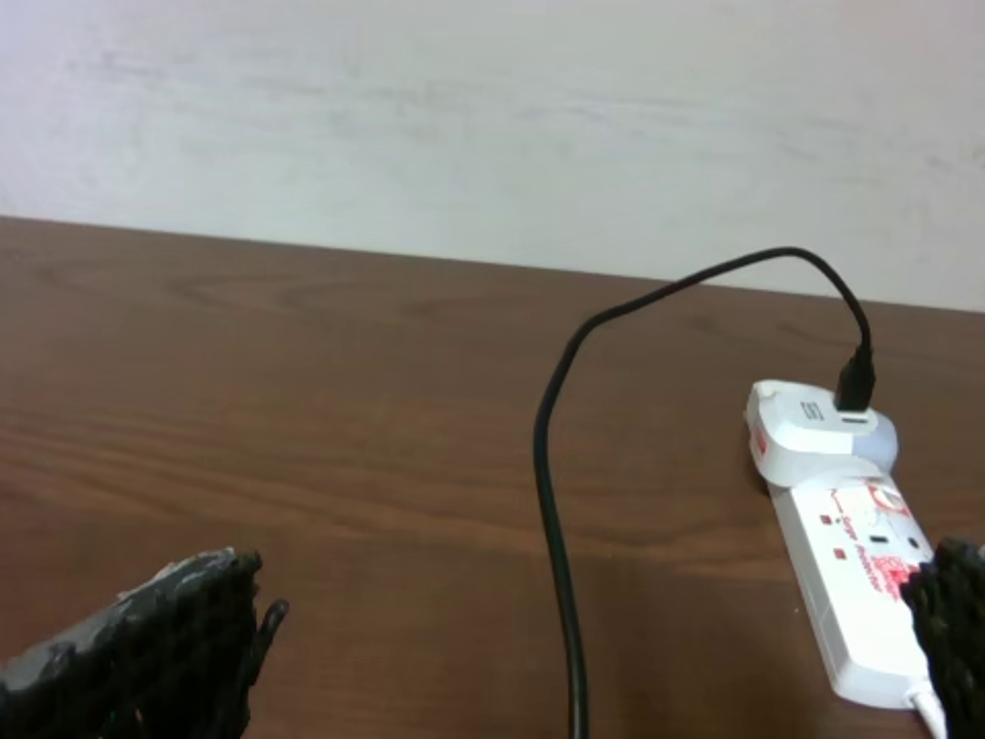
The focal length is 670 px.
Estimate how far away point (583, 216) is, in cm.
60.5
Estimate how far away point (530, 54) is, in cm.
53.8
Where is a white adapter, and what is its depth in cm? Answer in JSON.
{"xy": [821, 450], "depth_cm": 33.6}
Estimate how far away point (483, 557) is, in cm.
32.0
